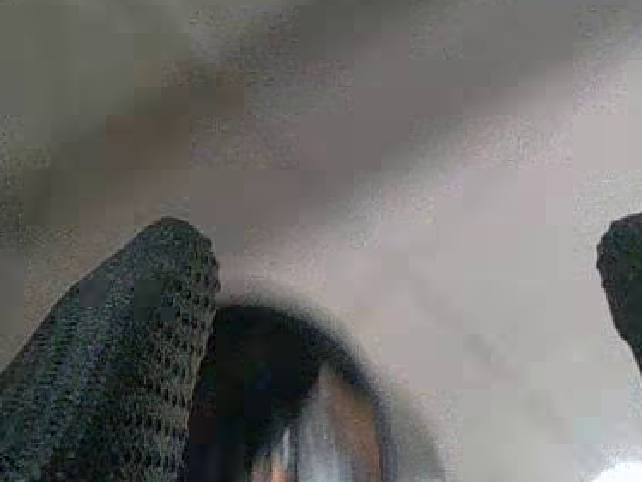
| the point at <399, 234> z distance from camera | 30.1in |
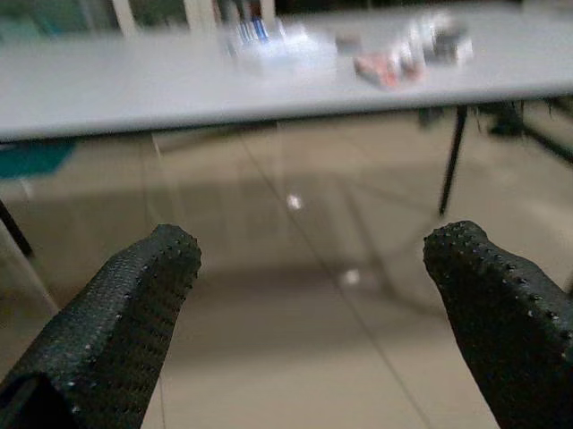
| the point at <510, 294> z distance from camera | 2.7in |
